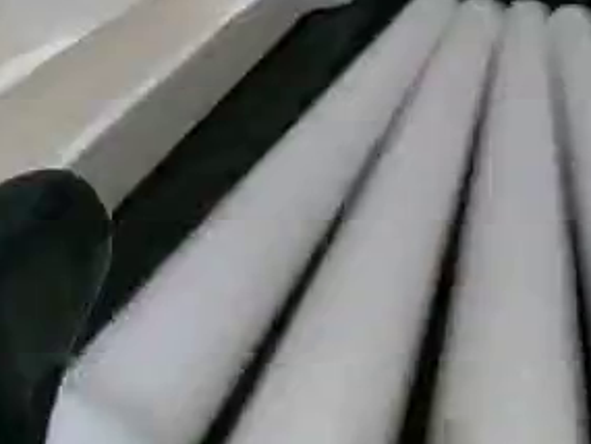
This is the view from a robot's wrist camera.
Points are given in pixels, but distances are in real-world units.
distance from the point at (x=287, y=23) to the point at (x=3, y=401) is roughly 399 mm
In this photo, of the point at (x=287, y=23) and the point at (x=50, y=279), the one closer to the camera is the point at (x=50, y=279).
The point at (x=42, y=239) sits 86 mm from the camera.
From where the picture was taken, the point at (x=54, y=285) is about 88 mm away.
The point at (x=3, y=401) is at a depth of 77 mm.
